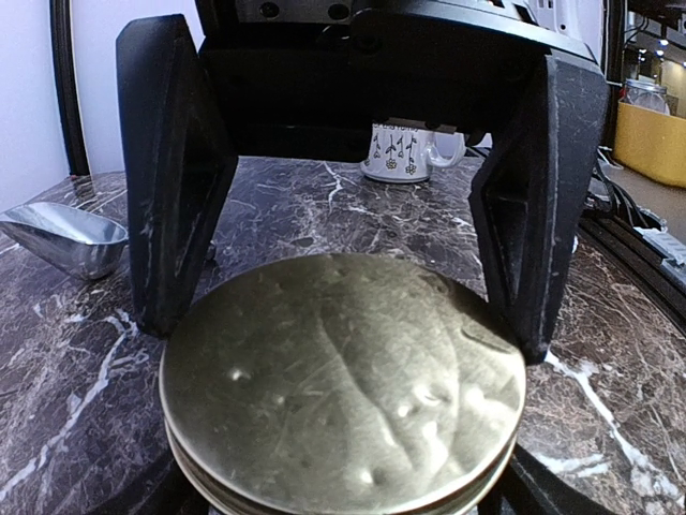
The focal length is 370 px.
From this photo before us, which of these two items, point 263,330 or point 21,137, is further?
point 21,137

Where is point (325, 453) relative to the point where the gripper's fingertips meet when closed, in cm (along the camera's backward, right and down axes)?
(3.7, -0.4, -2.2)

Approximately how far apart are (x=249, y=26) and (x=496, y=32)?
0.225ft

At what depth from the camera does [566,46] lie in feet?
0.243

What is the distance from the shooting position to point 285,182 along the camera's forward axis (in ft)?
1.331

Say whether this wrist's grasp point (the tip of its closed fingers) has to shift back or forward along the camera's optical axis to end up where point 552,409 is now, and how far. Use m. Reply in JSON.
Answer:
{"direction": "forward", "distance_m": 0.036}

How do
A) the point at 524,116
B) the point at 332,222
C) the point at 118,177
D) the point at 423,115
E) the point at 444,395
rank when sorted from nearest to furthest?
the point at 444,395
the point at 524,116
the point at 423,115
the point at 332,222
the point at 118,177

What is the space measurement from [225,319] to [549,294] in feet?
0.245

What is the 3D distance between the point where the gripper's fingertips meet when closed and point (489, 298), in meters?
0.061

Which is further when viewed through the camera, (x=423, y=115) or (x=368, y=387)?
(x=423, y=115)

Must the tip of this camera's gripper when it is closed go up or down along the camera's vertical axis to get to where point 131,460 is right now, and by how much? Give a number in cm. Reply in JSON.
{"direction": "down", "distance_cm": 2.3}

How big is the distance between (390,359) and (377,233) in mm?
215

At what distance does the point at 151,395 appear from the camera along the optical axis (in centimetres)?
14.2

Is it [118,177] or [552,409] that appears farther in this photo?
[118,177]

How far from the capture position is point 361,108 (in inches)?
4.44

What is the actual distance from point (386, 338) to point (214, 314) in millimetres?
40

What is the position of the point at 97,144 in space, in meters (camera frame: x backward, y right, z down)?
(-0.590, -0.460, -0.223)

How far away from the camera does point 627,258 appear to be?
0.237m

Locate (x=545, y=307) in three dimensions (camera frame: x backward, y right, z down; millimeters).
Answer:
(-73, 48, 11)

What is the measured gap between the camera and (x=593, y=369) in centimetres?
14.3

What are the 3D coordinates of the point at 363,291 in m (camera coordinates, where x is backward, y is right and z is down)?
(-0.092, 0.008, 0.008)

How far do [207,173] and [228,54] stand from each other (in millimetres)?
40

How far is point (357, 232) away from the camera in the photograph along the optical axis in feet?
0.939

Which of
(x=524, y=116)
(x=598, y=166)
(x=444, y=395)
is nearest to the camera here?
(x=444, y=395)

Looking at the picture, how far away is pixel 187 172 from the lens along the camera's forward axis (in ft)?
0.376

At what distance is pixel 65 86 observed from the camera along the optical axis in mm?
507

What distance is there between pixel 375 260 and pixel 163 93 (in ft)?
0.230
